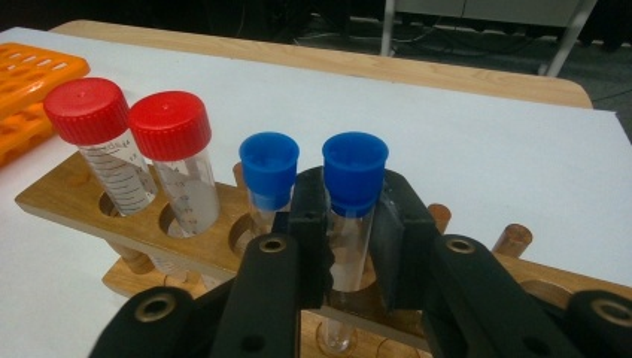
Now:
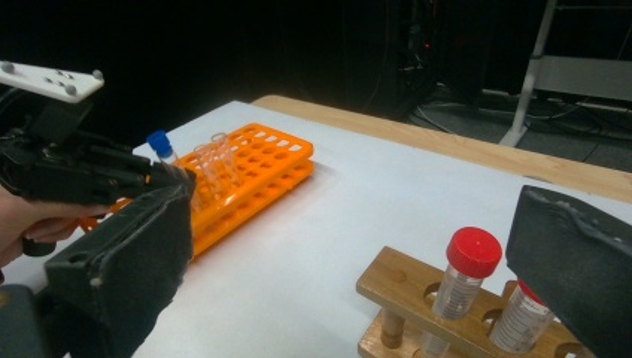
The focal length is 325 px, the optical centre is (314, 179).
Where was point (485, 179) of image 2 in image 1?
[299, 81]
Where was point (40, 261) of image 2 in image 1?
out of view
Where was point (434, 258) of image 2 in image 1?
[228, 169]
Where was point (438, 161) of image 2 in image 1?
[255, 70]
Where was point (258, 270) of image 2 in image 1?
[0, 224]
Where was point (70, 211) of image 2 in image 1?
out of view
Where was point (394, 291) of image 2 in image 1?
[63, 198]
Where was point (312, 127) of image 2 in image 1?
[116, 49]
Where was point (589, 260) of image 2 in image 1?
on the gripper
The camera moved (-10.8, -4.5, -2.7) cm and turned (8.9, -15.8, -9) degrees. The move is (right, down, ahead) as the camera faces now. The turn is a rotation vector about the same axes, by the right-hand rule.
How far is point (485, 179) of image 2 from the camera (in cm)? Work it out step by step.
In image 1: (299, 81)
Lens distortion: small
Corrected for the turn = (299, 81) rotated by (-8.9, 15.8, 9) degrees = (400, 138)
Parallax in x = 400 - 485 = -85 px
Pixels from centre = 400 - 314 = 86 px
Depth = (focal length · move right - pixels from centre · move ahead) / parallax = (325 · (-10.8) - 86 · (-2.7)) / (-85) = (-3510 - (-232.2)) / (-85) = -3277.8 / (-85) = 38.6 cm
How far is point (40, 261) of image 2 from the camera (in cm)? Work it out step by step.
In image 1: out of view, so can't triangulate
Depth by eye ≈ 34.5 cm
